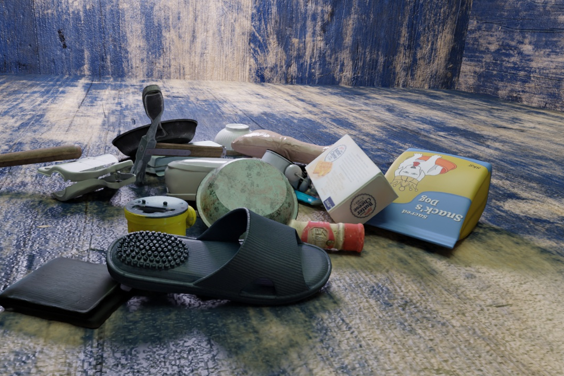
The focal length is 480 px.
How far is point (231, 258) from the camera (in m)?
0.505
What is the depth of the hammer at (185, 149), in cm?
100.5
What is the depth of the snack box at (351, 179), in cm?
81.8
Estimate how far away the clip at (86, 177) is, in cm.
83.9
